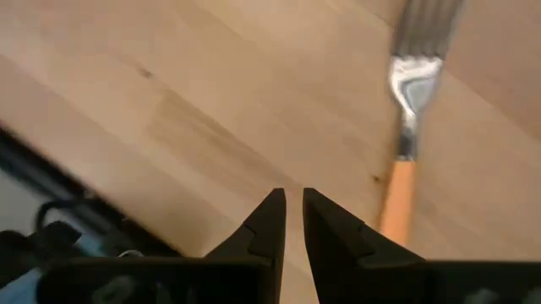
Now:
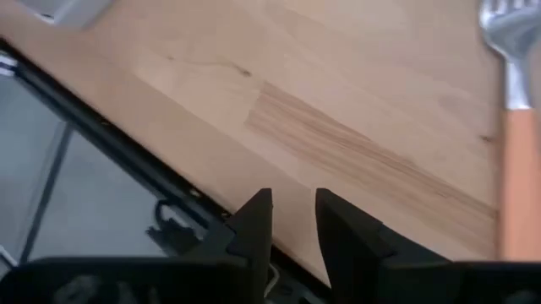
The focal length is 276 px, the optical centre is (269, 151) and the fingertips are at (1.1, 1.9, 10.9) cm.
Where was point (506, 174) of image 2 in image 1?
[386, 211]
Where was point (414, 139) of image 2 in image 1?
[315, 170]
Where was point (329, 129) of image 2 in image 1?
[232, 148]
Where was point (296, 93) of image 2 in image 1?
[202, 106]
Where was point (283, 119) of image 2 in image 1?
[187, 131]
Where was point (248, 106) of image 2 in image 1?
[149, 112]
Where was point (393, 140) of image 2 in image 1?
[294, 168]
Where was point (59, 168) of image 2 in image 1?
out of view
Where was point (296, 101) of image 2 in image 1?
[201, 115]
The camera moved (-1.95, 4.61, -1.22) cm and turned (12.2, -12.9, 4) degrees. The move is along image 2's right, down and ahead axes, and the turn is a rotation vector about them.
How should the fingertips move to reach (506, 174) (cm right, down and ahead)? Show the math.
In image 1: (386, 211)
Lens distortion: small
With the camera's turn undone = (386, 211) rotated by (-12.2, 12.9, -4) degrees = (490, 278)
Disparity in y = 278 − 174 = 104 px
Pixels from centre = 278 − 151 = 127 px
Depth = (focal length × move down − pixels from centre × move ahead) ÷ disparity = (276 × 4.61 − 127 × (-1.22)) ÷ 104 = (1272.36 − (-154.94)) ÷ 104 = 1427.3 ÷ 104 = 13.7 cm
Right of the camera = (x − centre x) × depth ÷ focal length = (506 − 269) × 13.7 ÷ 276 = 11.8 cm
Down from the camera = (y − centre y) × depth ÷ focal length = (174 − 151) × 13.7 ÷ 276 = 1.1 cm
Offset = (right, down, depth) − fingertips = (11.8, 1.1, 13.7) − (1.1, 1.9, 10.9) = (10.7, -0.8, 2.8) cm
Between the fingers? no
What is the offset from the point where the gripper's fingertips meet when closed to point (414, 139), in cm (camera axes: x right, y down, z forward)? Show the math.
In image 1: (315, 170)
Lens distortion: small
With the camera's turn undone = (315, 170) rotated by (-12.2, 12.9, -4) degrees = (390, 229)
Disparity in y = 229 − 139 = 90 px
Pixels from centre = 229 − 151 = 78 px
Depth = (focal length × move down − pixels from centre × move ahead) ÷ disparity = (276 × 4.61 − 78 × (-1.22)) ÷ 90 = (1272.36 − (-95.16)) ÷ 90 = 1367.52 ÷ 90 = 15.2 cm
Right of the camera = (x − centre x) × depth ÷ focal length = (414 − 269) × 15.2 ÷ 276 = 8.0 cm
Down from the camera = (y − centre y) × depth ÷ focal length = (139 − 151) × 15.2 ÷ 276 = -0.7 cm
Offset = (right, down, depth) − fingertips = (8.0, -0.7, 15.2) − (1.1, 1.9, 10.9) = (6.9, -2.6, 4.3) cm
Between the fingers? no
